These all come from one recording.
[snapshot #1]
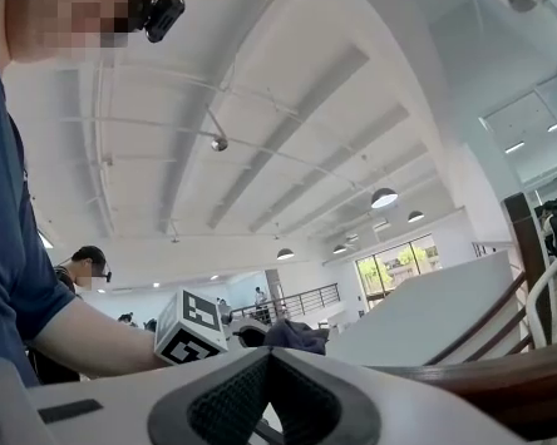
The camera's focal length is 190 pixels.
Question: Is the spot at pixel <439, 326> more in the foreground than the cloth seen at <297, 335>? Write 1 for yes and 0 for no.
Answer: 0

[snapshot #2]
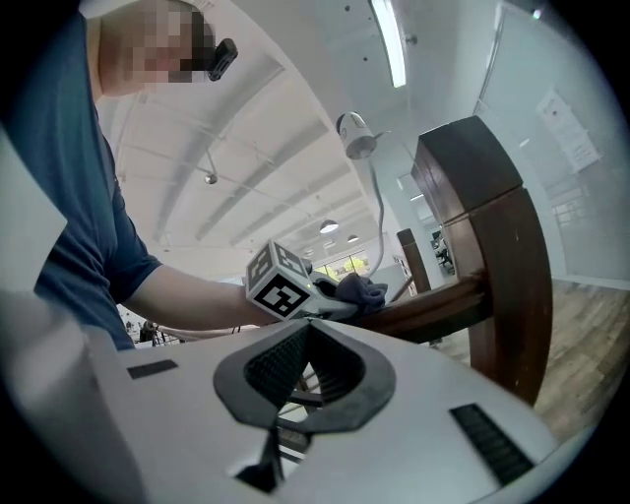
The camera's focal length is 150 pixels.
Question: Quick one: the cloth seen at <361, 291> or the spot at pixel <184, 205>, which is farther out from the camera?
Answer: spot at pixel <184, 205>

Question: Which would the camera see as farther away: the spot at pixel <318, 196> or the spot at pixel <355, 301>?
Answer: spot at pixel <318, 196>

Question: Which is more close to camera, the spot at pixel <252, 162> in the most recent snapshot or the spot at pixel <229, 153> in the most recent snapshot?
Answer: spot at pixel <229, 153> in the most recent snapshot

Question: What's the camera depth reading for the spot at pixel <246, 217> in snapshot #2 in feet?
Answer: 14.4

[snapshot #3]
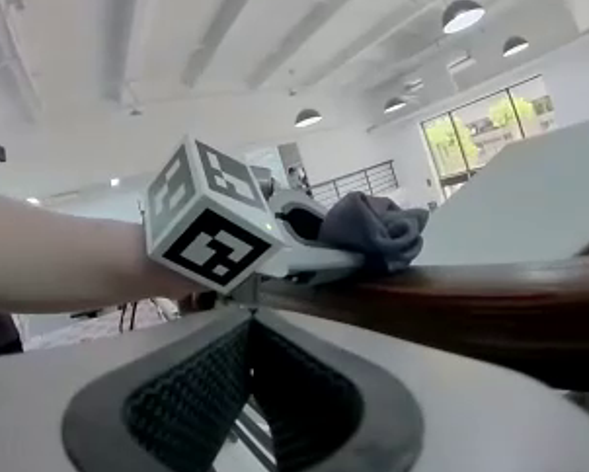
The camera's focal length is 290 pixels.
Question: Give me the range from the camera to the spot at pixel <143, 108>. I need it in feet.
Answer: 14.5

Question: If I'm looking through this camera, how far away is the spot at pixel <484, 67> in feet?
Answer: 15.9

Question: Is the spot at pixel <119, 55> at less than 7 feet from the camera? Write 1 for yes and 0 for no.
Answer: 0

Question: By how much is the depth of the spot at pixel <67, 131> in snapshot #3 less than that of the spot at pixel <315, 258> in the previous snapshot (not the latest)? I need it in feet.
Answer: 10.5

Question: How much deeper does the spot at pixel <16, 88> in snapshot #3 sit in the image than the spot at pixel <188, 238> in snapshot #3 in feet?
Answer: 8.3

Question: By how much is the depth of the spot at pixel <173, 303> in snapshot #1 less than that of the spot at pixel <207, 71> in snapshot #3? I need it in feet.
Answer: 13.7

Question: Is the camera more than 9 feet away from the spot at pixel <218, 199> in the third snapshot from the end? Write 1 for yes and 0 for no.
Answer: 1

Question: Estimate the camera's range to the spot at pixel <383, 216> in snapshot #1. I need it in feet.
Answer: 19.9

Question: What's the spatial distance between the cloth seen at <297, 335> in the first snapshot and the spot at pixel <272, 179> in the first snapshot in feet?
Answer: 13.9

